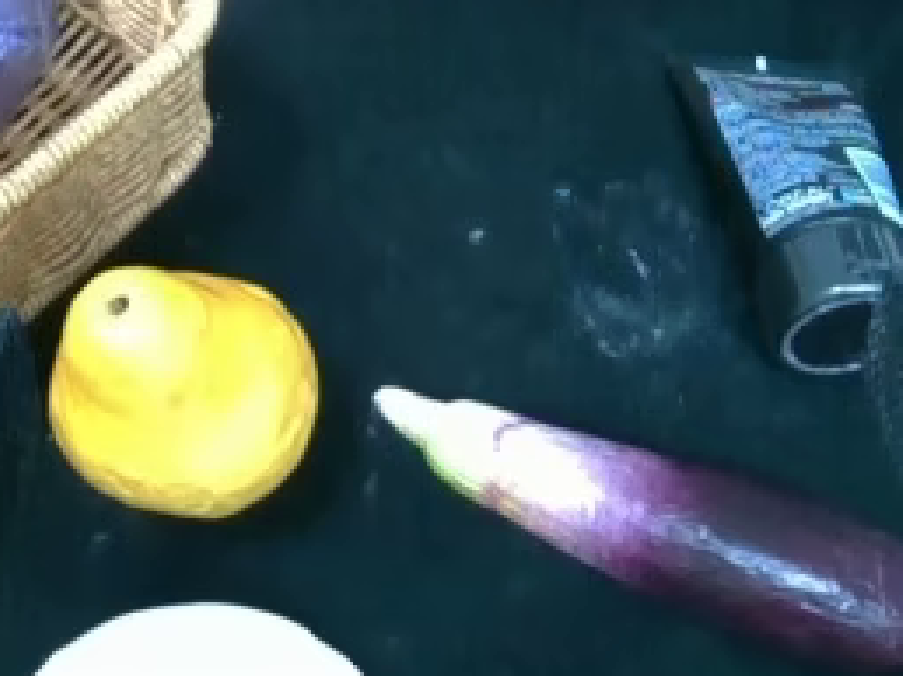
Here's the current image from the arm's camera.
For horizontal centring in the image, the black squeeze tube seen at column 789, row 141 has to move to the left.
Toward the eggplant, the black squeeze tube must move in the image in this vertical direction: down.
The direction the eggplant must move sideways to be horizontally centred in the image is left.
